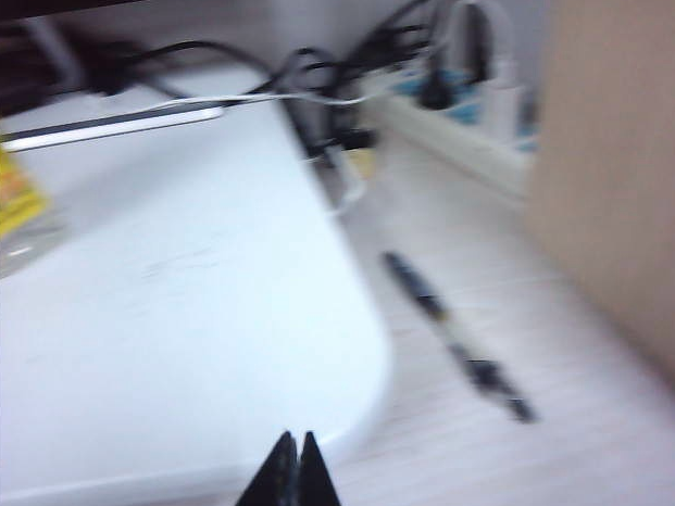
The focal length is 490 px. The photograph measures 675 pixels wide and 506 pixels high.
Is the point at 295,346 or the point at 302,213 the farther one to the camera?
the point at 302,213

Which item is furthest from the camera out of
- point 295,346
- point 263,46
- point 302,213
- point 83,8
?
point 263,46

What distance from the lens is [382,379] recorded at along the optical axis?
0.626ft

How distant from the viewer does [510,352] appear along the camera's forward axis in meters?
0.267

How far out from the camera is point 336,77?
51.5cm

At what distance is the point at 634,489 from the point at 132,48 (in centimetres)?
53.6

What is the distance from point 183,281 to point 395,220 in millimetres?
177

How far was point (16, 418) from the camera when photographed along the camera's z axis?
0.194m

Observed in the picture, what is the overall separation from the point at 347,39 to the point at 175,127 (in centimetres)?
24.5

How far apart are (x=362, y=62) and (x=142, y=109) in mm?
233

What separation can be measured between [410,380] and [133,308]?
143 mm

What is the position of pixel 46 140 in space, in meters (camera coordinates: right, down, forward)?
(-0.229, -0.089, 0.395)

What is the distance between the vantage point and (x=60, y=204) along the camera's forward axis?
0.323 m

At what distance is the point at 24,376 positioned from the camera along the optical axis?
8.31 inches

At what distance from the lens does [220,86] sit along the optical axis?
18.28 inches

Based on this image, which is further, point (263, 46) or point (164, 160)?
point (263, 46)

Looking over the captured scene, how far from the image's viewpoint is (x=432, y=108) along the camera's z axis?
17.35 inches

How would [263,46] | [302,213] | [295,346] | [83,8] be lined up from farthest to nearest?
1. [263,46]
2. [83,8]
3. [302,213]
4. [295,346]

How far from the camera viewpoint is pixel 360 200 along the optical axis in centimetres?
39.9

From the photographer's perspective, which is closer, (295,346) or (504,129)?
(295,346)

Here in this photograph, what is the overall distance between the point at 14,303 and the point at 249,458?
158 mm

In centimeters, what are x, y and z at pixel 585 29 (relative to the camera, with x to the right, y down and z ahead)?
(12.0, -10.8, 23.7)

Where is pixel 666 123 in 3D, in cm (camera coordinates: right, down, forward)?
(13.8, -5.4, 20.4)
